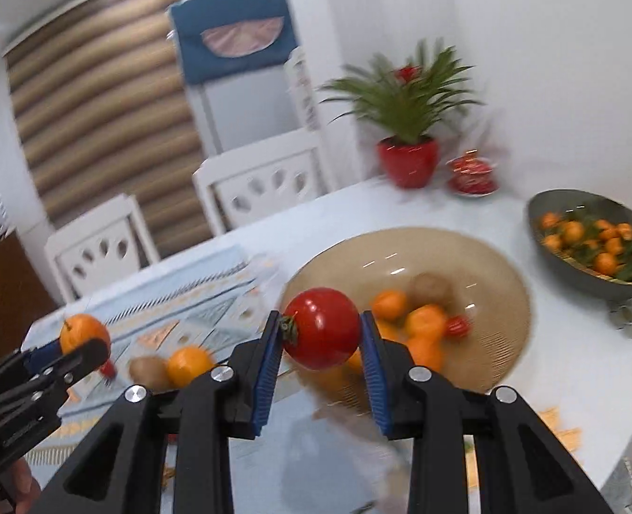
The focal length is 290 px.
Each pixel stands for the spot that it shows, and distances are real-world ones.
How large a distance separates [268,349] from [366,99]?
0.62 meters

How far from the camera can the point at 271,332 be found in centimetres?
10.4

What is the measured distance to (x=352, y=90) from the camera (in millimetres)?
567

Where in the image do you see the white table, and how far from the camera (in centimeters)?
(554, 337), 25.0 centimeters

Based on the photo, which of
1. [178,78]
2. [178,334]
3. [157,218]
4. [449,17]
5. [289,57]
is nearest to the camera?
[178,334]

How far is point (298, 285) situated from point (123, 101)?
5.898ft

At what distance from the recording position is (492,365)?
22.4 cm

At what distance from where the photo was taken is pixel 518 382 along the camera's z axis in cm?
22.8

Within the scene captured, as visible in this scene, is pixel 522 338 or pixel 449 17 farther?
pixel 449 17

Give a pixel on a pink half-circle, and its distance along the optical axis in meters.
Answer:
(237, 32), 0.871 meters

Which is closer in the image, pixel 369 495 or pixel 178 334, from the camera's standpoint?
pixel 369 495

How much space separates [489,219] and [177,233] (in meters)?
1.84

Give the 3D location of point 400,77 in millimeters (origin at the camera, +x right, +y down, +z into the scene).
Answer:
(189, -400, 543)

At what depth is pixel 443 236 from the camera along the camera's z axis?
0.36m

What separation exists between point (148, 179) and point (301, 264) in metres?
1.59

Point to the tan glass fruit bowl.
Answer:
(498, 294)

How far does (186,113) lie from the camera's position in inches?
59.67

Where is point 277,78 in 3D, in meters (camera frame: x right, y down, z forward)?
(-0.164, -0.741, 1.043)

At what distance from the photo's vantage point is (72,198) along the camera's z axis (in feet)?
4.53

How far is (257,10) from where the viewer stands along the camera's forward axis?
84.3cm

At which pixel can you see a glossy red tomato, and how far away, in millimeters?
(321, 328), 118 millimeters
